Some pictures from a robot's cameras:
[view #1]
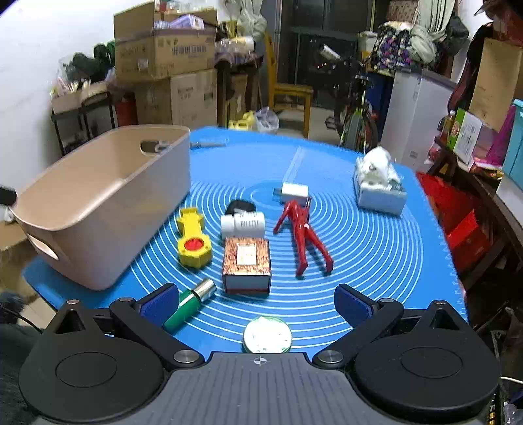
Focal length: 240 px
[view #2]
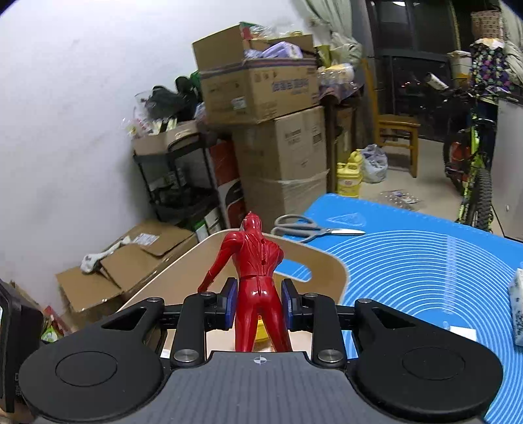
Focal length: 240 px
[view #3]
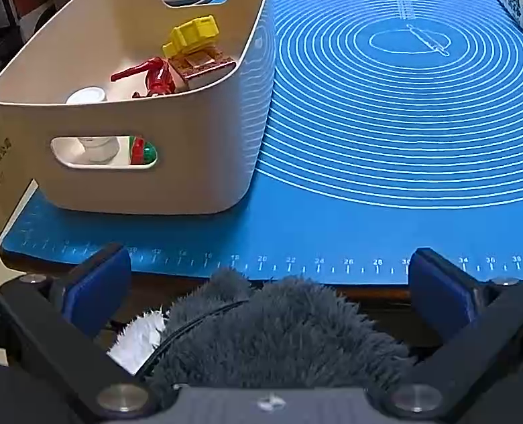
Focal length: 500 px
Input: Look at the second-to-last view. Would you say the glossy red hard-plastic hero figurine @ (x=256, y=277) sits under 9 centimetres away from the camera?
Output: nope
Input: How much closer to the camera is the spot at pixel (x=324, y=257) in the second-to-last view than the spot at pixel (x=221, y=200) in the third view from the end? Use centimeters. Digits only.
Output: 15.6
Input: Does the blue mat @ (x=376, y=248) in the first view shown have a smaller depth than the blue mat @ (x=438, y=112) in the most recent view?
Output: yep
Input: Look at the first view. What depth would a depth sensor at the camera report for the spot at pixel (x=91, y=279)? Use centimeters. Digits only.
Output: 24.2
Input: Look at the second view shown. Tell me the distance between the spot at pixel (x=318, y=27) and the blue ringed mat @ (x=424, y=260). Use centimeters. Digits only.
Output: 191.0
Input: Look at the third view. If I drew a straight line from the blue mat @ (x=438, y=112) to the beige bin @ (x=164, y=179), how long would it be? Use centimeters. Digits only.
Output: 26.5
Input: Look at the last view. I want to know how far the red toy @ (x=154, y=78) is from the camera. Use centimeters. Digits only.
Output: 46.1
